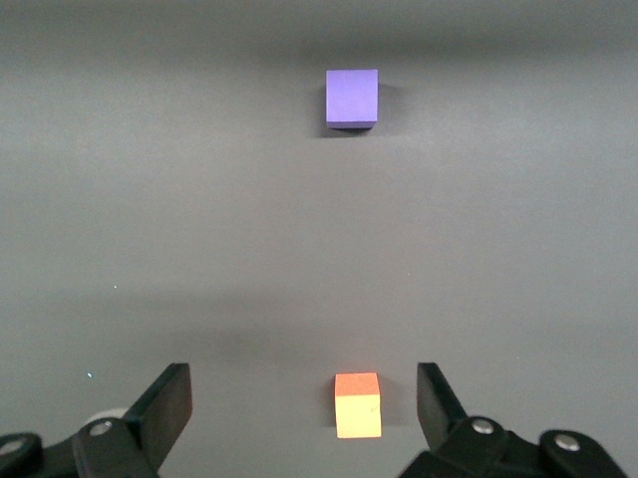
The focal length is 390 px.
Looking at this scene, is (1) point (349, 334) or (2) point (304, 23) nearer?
(2) point (304, 23)

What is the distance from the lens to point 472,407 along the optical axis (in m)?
0.569

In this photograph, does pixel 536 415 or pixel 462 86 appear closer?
pixel 462 86

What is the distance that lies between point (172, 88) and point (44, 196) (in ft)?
0.813

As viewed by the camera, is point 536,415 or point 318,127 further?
point 536,415

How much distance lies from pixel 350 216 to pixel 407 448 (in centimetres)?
36.6

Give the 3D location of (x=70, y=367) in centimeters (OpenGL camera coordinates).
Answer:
(-39.0, -19.8, -59.2)

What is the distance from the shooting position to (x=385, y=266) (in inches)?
21.39

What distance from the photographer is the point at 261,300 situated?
560 mm

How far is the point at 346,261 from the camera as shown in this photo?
54.5 cm

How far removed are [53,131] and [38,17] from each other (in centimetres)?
14.9

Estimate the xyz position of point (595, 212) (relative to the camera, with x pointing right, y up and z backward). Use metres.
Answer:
(0.371, 0.038, -0.518)

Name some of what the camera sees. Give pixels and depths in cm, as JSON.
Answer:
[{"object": "orange block", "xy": [358, 404], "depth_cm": 51.0}, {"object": "purple block", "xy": [352, 97], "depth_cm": 45.8}]

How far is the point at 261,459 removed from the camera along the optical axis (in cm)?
60.0

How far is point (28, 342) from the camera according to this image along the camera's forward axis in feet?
1.932

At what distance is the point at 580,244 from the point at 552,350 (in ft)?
0.511

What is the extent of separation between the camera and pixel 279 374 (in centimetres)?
57.6

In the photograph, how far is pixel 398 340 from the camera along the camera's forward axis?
559 mm
